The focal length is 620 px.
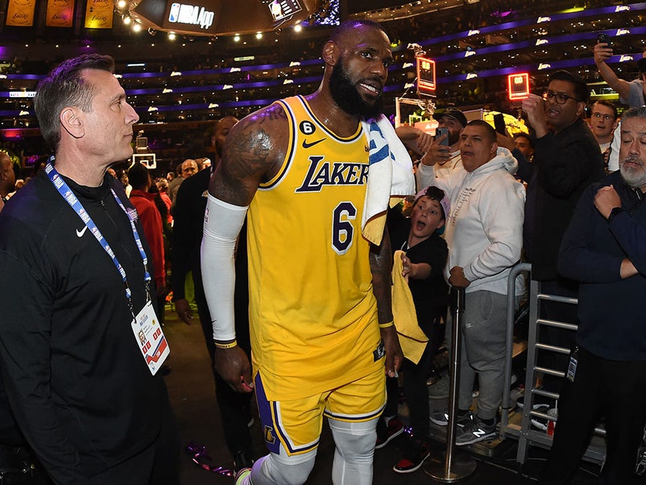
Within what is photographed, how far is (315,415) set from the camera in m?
2.70

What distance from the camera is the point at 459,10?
31.7 metres

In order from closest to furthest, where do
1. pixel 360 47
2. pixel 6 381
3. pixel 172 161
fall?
pixel 6 381 → pixel 360 47 → pixel 172 161

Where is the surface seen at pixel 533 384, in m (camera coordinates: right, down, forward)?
(1.35, 0.91, 3.96)

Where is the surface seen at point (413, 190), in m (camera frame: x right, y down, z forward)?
(0.42, -0.24, 2.86)

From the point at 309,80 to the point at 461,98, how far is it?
10.2 metres

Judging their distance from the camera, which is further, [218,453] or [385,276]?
[218,453]

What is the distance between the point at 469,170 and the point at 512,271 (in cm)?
86

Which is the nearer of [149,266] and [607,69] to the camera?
[149,266]

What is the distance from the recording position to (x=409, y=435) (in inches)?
172

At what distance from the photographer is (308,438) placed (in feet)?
8.76

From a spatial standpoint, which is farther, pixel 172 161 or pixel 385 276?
pixel 172 161

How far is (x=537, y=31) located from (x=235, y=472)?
26855 mm

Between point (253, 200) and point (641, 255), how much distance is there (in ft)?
5.93

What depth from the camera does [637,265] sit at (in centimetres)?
289

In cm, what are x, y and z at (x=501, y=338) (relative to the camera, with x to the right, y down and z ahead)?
(121, 65, 419)

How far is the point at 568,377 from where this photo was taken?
10.7 ft

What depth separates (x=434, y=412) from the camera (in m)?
4.81

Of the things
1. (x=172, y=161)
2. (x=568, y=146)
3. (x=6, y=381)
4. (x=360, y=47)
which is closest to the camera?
(x=6, y=381)

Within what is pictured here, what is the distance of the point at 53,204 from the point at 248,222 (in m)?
0.96

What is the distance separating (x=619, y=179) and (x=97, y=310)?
8.43 ft

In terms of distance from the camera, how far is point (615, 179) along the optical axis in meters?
3.15

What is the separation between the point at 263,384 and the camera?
2706mm
